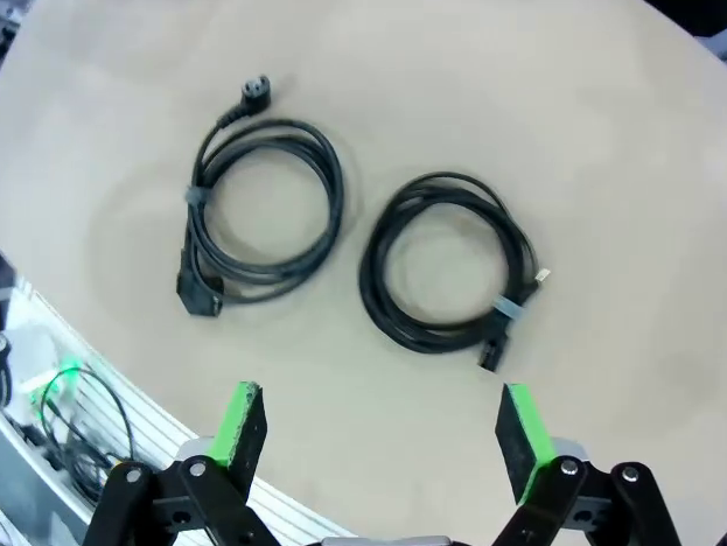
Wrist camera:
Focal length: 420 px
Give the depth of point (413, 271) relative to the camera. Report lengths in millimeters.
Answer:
338 mm.
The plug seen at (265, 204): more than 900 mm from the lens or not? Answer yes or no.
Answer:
No.
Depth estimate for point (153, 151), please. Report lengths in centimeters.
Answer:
37.4 cm.
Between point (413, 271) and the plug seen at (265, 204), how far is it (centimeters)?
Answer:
14.0 cm.
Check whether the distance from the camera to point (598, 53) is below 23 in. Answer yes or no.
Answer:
Yes.
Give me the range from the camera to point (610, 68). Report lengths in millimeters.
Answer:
290 mm.
